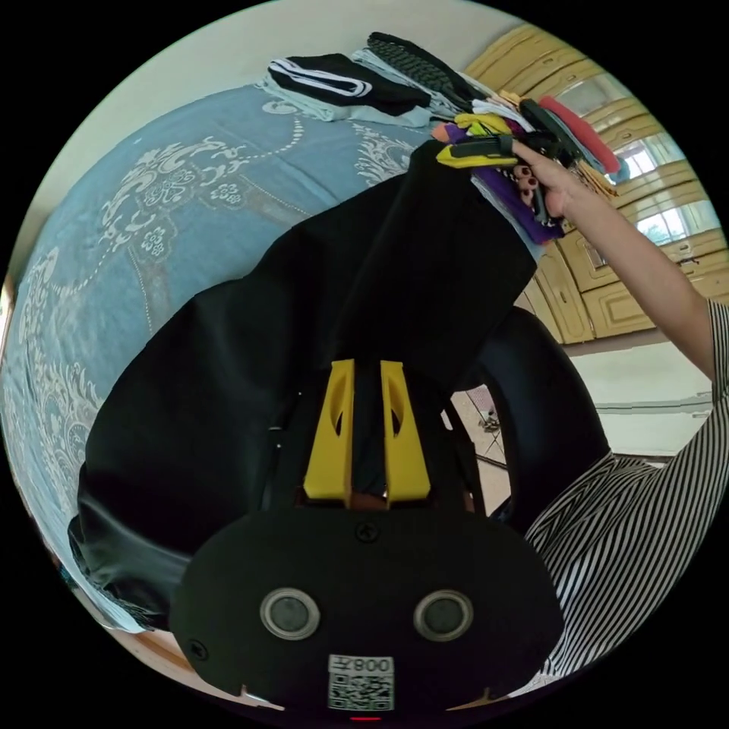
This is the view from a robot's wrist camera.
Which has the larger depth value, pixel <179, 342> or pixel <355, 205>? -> I'd go with pixel <355, 205>.
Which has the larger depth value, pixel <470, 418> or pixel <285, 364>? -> I'd go with pixel <470, 418>.
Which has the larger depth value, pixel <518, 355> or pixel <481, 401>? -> I'd go with pixel <481, 401>.
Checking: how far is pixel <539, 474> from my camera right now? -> Close to 35.8 cm.
